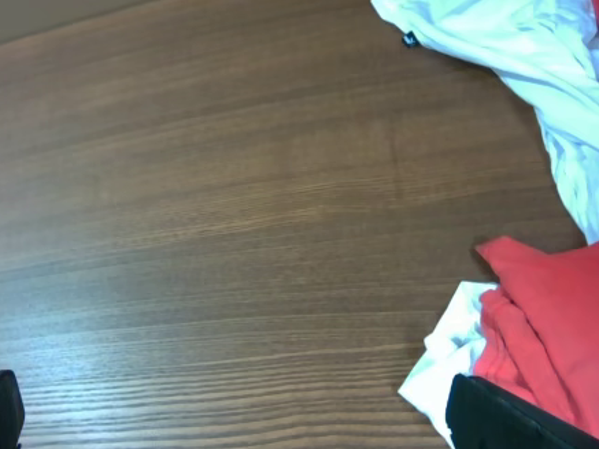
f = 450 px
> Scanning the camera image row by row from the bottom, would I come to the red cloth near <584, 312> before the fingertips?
No.
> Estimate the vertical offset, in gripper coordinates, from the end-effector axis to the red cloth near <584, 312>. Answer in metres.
Move 0.109 m down.
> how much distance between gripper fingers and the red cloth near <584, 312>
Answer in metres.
Looks like 0.322 m.
